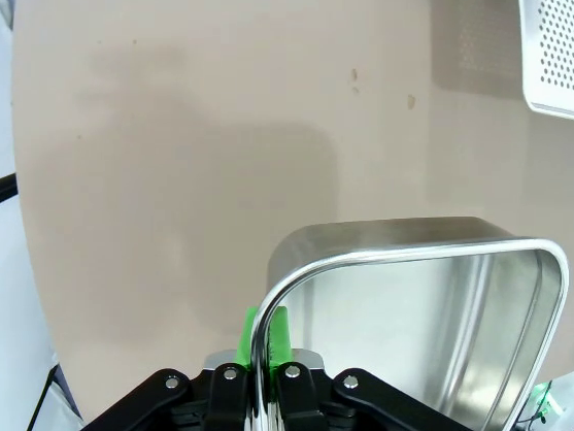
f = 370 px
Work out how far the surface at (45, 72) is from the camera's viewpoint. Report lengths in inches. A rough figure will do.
11
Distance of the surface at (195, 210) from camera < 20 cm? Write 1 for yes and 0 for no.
0
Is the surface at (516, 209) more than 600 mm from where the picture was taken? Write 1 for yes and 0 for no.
0
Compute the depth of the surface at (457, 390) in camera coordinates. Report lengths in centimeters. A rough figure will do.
19
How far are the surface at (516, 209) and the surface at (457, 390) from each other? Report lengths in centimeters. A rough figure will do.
26
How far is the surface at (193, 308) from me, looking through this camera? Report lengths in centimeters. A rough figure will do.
35
